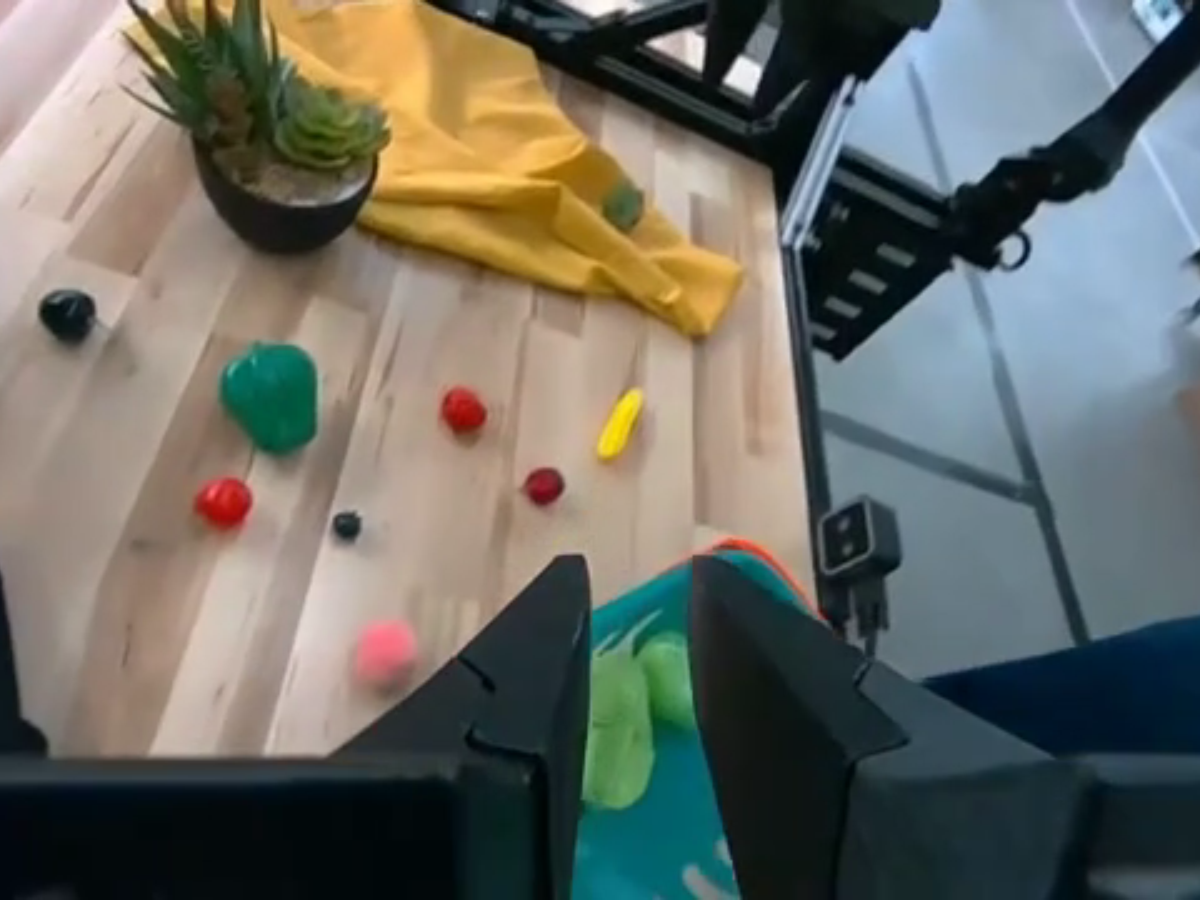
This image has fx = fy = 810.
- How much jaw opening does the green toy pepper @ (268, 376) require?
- Looks like 5 cm.
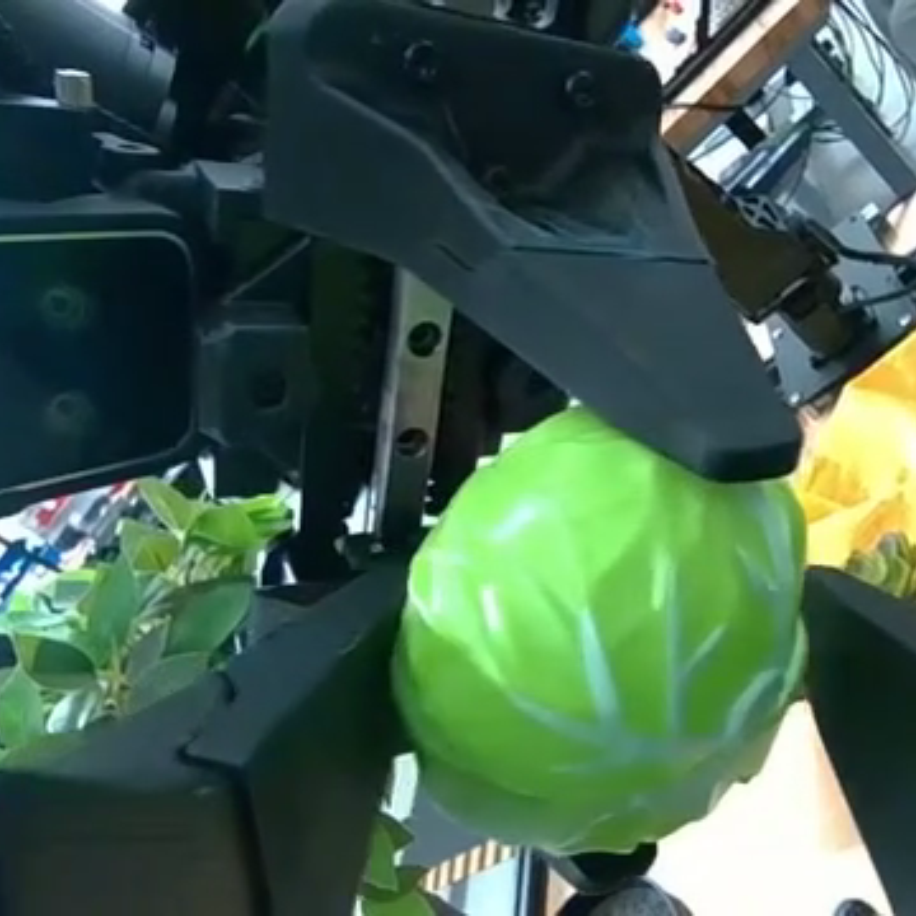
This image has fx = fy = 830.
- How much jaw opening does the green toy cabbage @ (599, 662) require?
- Looks like 4 cm.
